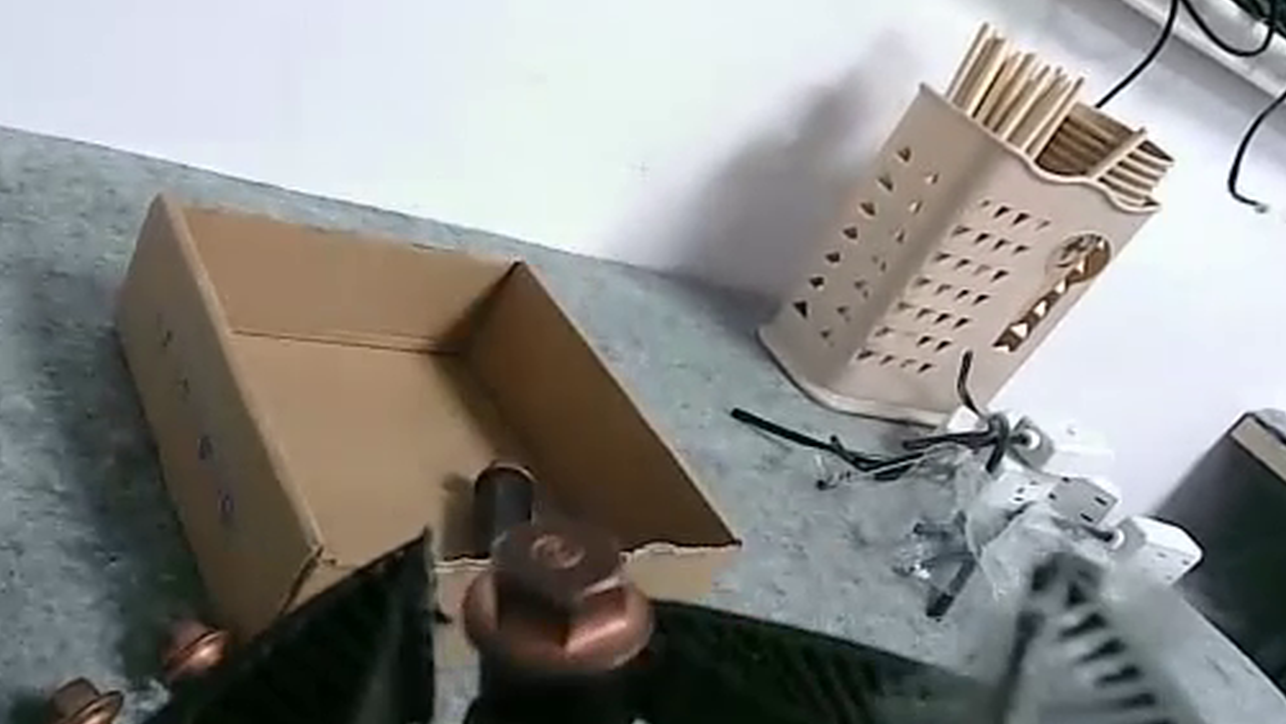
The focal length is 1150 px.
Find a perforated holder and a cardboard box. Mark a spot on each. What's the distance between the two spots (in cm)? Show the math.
Perforated holder: at (963, 247), depth ≈ 61.6 cm
Cardboard box: at (332, 381), depth ≈ 42.3 cm
Gap in the image plane ≈ 31.5 cm
Depth gap = 61.6 - 42.3 = 19.3 cm
Total distance = √(gap in the image plane² + depth gap²) = √(31.5² + 19.3²) = 36.9 cm
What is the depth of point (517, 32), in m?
0.53
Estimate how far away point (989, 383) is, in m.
0.71
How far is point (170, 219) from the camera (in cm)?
35.9
